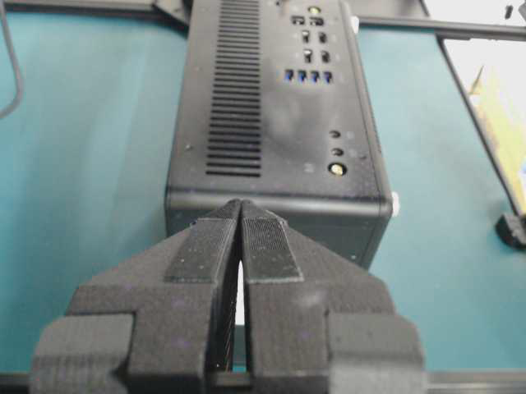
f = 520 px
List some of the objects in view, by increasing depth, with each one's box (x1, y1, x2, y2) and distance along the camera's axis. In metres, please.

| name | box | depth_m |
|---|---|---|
| black computer box | [165, 0, 392, 268] | 0.305 |
| black plastic clamp | [496, 213, 526, 250] | 0.499 |

